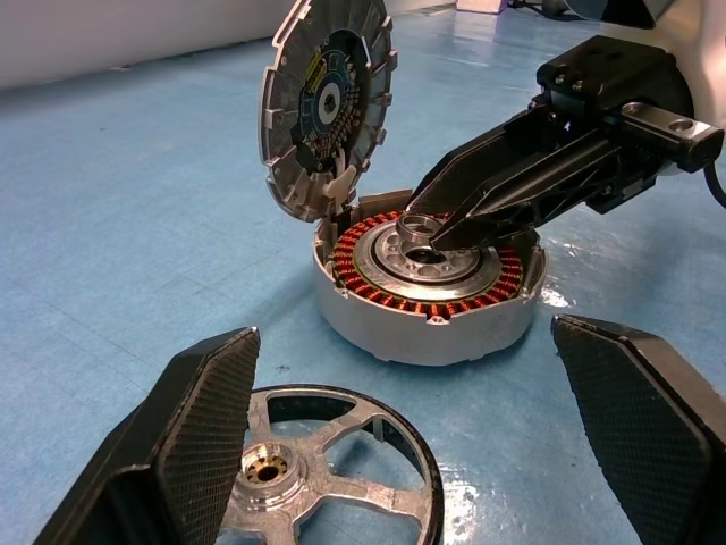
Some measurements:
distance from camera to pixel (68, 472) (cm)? 13.6 cm
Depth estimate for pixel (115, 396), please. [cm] 15.8 cm
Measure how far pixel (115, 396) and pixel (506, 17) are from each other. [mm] 901 mm
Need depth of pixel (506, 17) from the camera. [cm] 80.7 cm
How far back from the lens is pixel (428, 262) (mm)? 179 mm
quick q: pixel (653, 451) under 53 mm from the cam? no
